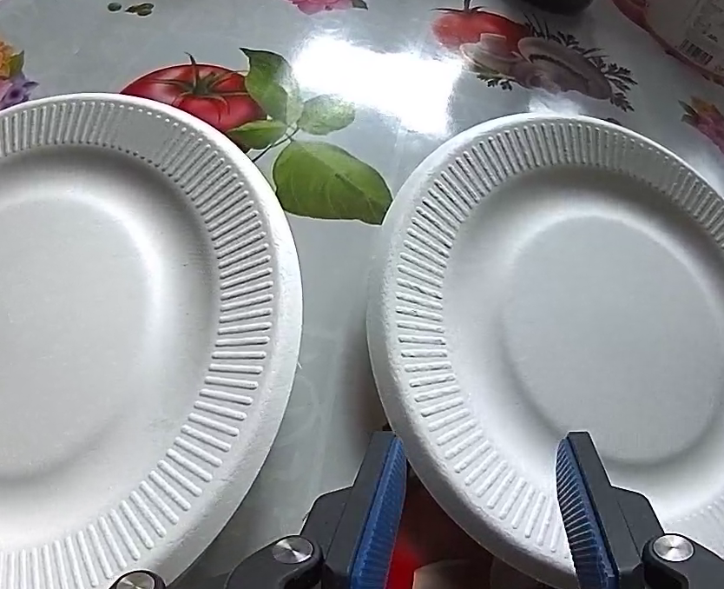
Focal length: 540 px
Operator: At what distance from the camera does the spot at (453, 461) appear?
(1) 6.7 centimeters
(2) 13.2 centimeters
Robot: (2)
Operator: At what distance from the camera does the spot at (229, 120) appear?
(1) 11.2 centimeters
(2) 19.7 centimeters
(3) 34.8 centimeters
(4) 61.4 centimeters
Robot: (2)
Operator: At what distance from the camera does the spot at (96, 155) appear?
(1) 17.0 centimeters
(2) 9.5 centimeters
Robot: (1)
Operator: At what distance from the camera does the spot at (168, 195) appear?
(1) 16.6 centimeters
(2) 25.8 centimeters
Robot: (1)
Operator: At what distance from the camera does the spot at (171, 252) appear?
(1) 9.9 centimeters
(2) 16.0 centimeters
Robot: (2)
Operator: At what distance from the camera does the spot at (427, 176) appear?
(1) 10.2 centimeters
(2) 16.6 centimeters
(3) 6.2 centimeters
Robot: (2)
